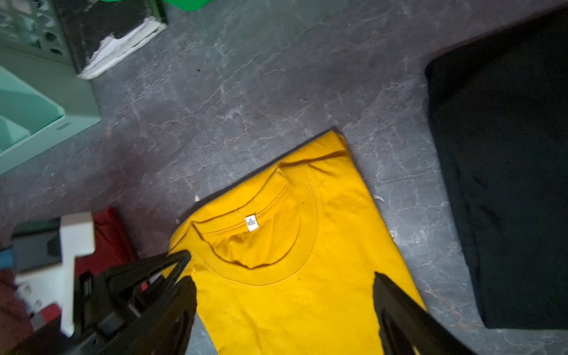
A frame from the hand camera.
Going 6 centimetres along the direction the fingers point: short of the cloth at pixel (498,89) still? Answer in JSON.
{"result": true}

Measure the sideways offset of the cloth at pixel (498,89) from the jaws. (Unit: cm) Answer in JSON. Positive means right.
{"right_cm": 16.6}

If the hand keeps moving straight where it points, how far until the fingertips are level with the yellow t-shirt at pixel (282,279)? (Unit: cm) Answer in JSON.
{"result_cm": 10.5}

